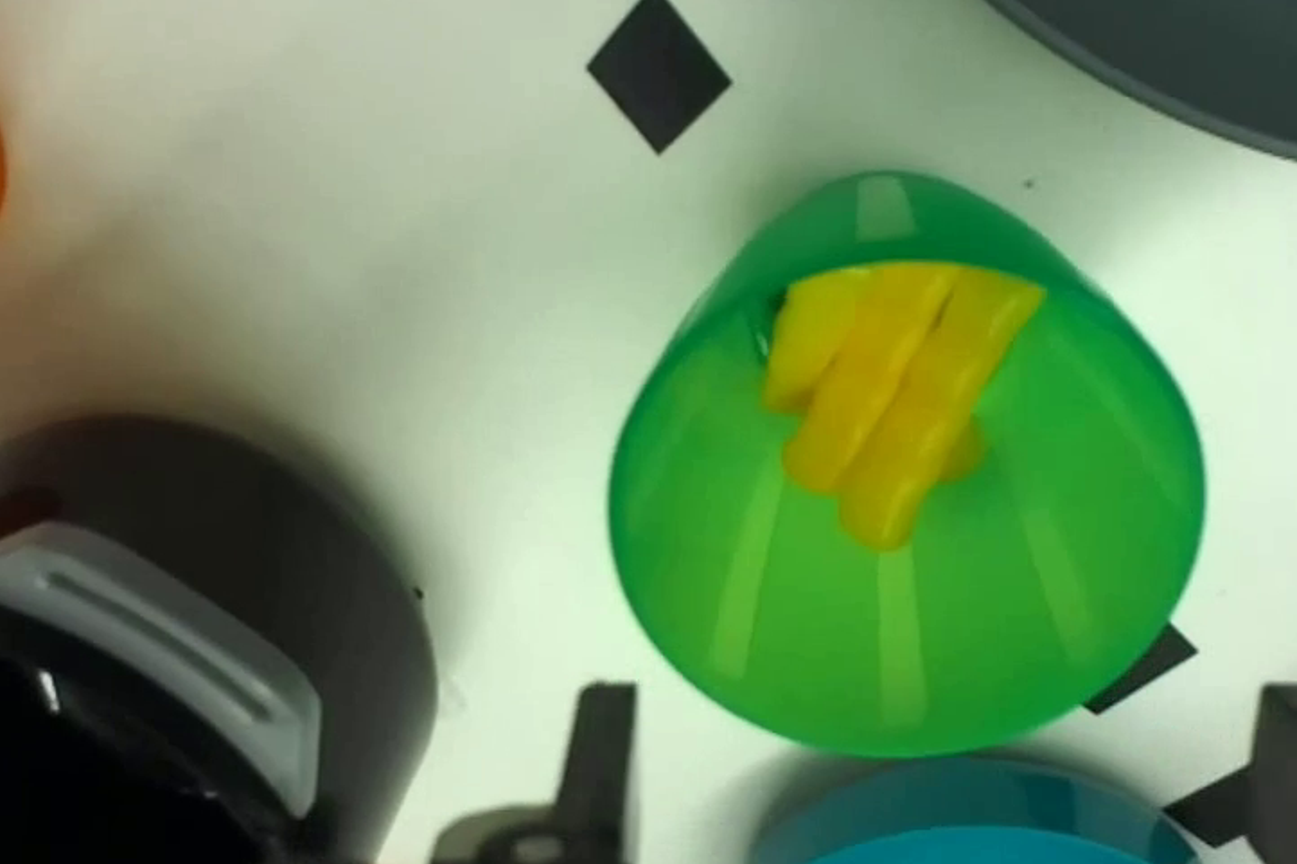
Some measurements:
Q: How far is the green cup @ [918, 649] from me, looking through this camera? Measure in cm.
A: 21.0 centimetres
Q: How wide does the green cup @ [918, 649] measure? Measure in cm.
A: 7.8 centimetres
